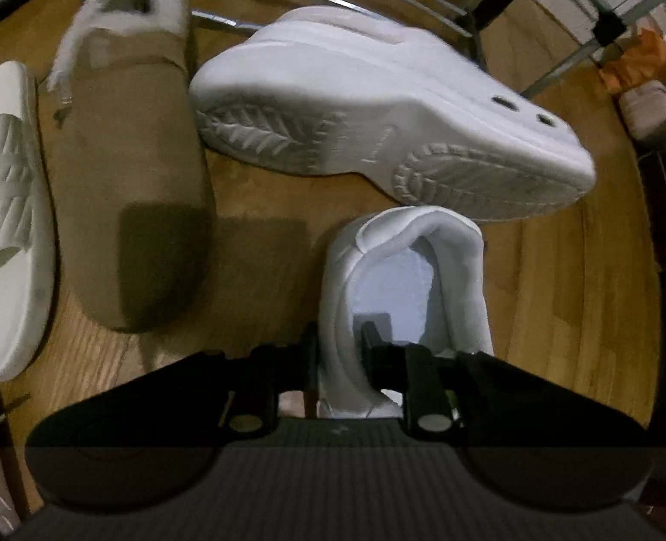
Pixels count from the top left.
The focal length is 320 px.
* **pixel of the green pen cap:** No green pen cap visible.
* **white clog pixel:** (x=379, y=118)
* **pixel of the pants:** Not in frame.
